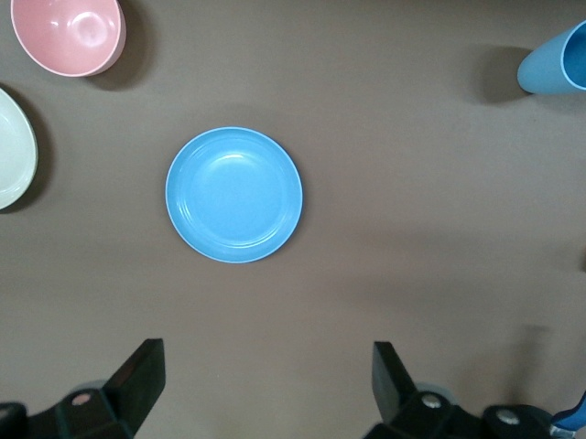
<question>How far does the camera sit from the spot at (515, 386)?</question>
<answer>approx. 596 mm</answer>
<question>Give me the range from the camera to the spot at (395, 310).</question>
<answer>approx. 571 mm</answer>
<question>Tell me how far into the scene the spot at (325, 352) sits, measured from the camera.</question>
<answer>approx. 588 mm</answer>
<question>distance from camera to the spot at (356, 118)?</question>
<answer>approx. 511 mm</answer>
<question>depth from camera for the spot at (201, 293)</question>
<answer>approx. 570 mm</answer>
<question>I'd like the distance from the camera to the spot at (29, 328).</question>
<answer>approx. 587 mm</answer>
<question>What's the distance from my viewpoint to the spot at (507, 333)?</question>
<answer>approx. 576 mm</answer>
